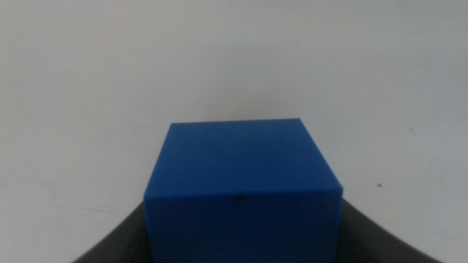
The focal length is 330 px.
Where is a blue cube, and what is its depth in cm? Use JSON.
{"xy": [243, 182], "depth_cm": 13.9}
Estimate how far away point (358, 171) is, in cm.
28.4
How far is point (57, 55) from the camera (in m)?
0.27
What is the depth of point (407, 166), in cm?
28.9
